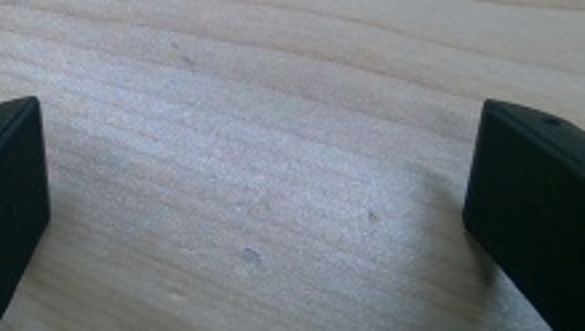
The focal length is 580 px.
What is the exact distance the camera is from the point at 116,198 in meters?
0.104

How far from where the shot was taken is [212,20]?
0.121m

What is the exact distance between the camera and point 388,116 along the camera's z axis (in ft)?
0.388

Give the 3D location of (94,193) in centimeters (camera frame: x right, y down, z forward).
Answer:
(-3.6, 0.5, 10.3)

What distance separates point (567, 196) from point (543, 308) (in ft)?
0.053

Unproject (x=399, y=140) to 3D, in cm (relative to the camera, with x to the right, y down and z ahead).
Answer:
(2.0, -0.5, 11.7)

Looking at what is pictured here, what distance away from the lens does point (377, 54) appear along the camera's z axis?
12.4cm

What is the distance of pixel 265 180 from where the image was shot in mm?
109

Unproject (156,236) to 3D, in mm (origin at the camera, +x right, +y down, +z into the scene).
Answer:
(-24, 13, 102)

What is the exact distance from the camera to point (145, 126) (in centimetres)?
11.0

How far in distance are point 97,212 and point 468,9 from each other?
9.0cm

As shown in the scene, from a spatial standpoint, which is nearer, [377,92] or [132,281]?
[132,281]

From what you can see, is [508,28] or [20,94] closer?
[20,94]

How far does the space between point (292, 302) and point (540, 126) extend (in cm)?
4.7

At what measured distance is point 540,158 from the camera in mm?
81

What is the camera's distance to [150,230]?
0.336ft

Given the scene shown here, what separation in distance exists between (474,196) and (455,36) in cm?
3.9

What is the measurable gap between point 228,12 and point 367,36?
0.030 metres

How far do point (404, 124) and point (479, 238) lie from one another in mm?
25

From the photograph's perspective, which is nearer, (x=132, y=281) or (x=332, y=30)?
(x=132, y=281)

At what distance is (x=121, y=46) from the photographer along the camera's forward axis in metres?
0.116
